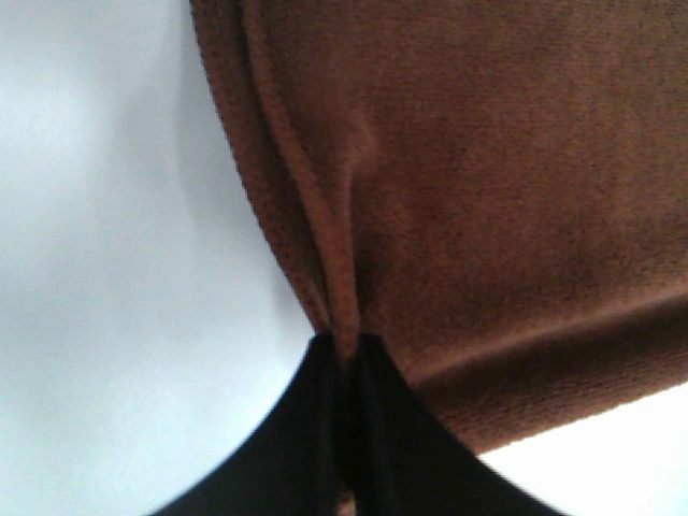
For the point at (664, 68) versus the point at (426, 123), the deeper object is the point at (664, 68).
Of the point at (668, 269) and the point at (147, 158), the camera is farther from the point at (668, 269).
From where the picture was taken, the point at (442, 249) is about 14.6 cm away.
The estimated depth of the point at (238, 330) from the camera is 14.8 cm.
Looking through the camera, the point at (246, 378) is about 15.3 cm away.
